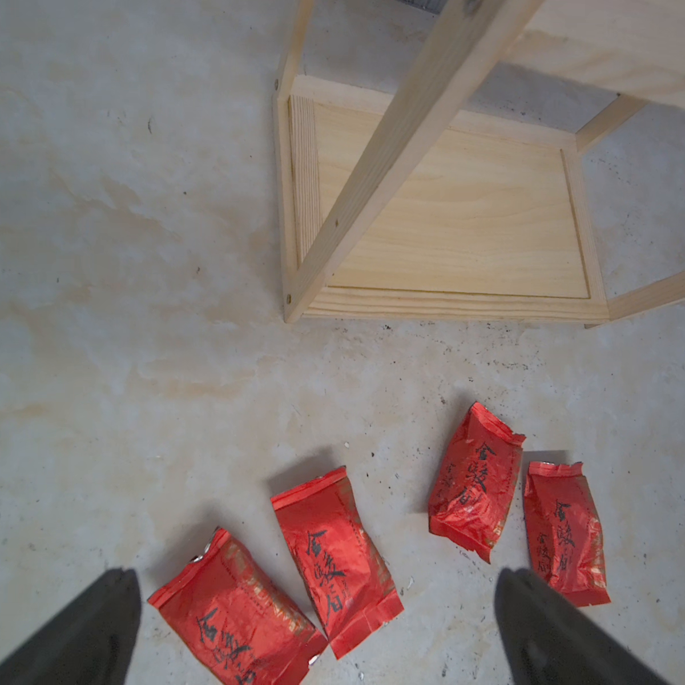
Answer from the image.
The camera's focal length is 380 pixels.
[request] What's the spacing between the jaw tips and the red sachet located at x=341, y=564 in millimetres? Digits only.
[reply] 167
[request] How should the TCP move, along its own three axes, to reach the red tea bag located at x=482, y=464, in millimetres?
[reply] right by 126 / down by 98 / forward by 153
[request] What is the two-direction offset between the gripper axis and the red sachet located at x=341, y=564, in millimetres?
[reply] right by 22 / down by 130
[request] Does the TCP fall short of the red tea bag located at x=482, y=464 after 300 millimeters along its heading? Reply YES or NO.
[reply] NO
